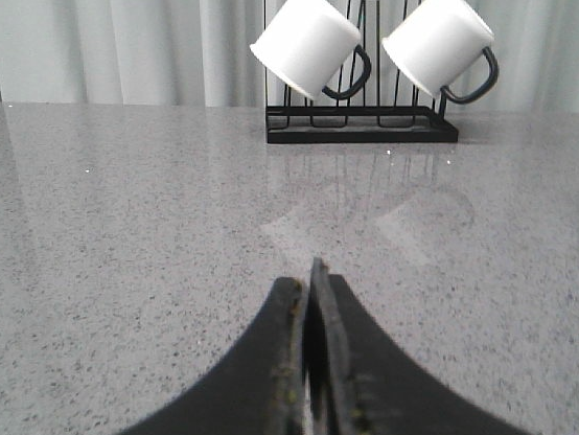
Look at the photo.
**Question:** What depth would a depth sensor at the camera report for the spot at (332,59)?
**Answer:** 20.6 in

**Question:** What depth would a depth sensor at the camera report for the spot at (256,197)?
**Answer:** 17.5 in

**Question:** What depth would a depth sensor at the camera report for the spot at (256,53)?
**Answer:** 20.9 in

